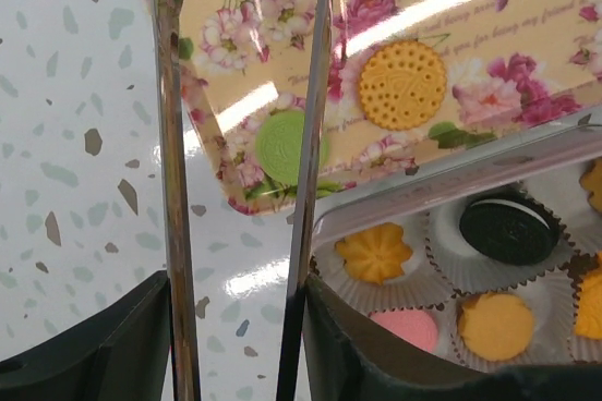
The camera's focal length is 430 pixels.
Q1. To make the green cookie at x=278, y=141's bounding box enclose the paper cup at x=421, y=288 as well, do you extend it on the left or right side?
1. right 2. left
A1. 1

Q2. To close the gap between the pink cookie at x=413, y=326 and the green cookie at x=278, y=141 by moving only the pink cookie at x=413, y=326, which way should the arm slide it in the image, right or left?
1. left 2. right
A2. 1

